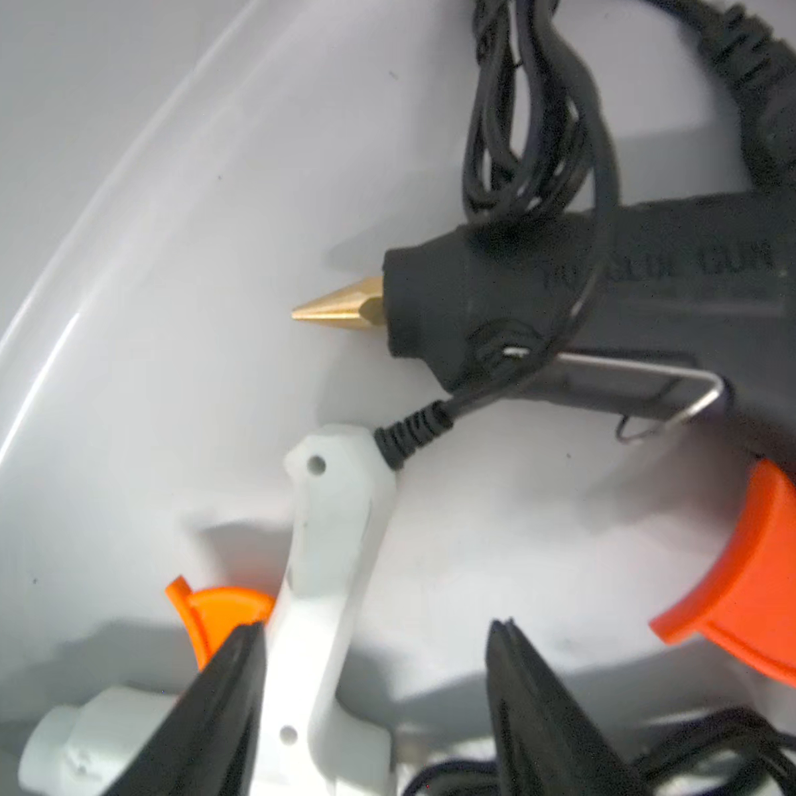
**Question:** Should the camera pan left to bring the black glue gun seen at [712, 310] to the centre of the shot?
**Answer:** no

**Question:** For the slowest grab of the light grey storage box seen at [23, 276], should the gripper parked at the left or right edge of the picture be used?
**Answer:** right

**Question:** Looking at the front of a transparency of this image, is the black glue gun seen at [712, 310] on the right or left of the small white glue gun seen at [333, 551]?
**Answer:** right

